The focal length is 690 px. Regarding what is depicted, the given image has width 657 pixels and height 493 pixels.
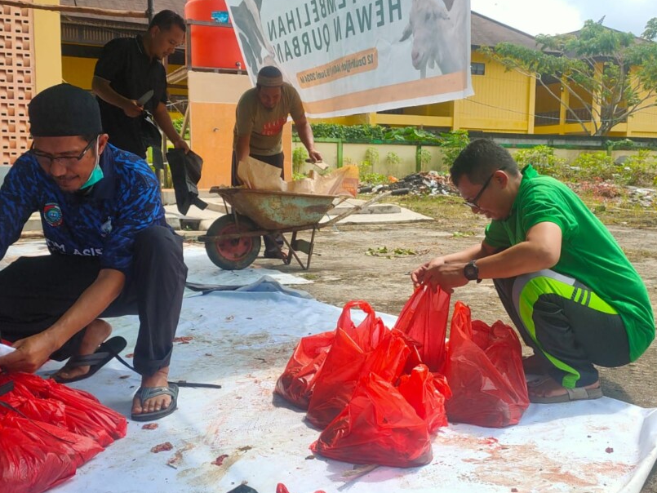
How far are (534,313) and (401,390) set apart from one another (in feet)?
2.03

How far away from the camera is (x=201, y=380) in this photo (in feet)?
8.91

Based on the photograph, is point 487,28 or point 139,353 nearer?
point 139,353

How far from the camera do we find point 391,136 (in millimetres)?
18336

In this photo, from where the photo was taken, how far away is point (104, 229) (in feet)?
7.88

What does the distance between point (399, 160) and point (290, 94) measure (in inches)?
486

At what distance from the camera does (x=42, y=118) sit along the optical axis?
2.01 m

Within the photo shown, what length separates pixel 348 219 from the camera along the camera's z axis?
33.3ft

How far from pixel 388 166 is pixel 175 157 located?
1295cm

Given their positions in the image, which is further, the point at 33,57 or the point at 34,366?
the point at 33,57

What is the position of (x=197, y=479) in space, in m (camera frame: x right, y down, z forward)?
(-0.36, 0.65, 1.91)

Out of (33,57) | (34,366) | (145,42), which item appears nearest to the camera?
(34,366)

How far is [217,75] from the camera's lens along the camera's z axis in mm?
9950

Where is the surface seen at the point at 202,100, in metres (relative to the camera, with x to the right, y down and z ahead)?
(-1.80, -2.09, 9.90)

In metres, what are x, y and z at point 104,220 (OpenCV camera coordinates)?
(-0.78, -0.09, 2.39)

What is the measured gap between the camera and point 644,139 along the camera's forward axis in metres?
21.4

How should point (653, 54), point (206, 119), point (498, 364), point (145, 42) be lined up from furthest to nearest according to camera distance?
1. point (653, 54)
2. point (206, 119)
3. point (145, 42)
4. point (498, 364)

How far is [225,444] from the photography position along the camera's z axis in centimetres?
214

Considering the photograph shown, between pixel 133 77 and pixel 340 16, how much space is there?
4.58ft

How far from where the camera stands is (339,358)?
7.34 feet

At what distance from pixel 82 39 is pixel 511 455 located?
14.5 metres

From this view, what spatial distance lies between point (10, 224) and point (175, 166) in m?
2.59
